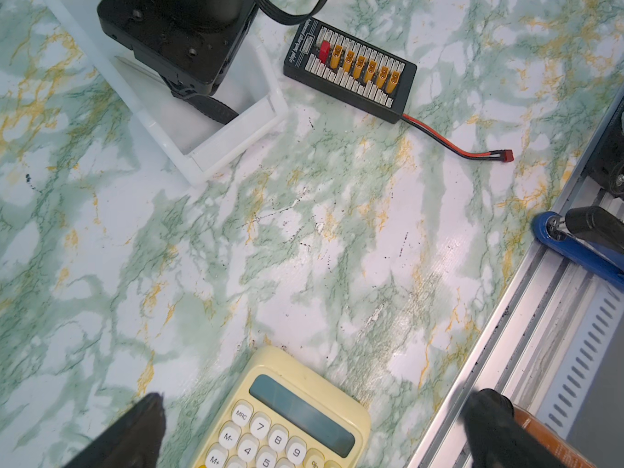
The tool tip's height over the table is 8.6 inches.
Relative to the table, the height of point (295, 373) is 0.9 inches.
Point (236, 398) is 0.7 inches above the table.
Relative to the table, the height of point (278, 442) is 1.0 inches.
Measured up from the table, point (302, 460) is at 1.0 inches.
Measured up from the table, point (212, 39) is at 6.0 inches.
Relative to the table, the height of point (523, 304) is 0.0 inches.
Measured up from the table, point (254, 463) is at 0.8 inches.
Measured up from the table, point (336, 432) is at 0.9 inches.
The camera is 12.6 inches above the table.
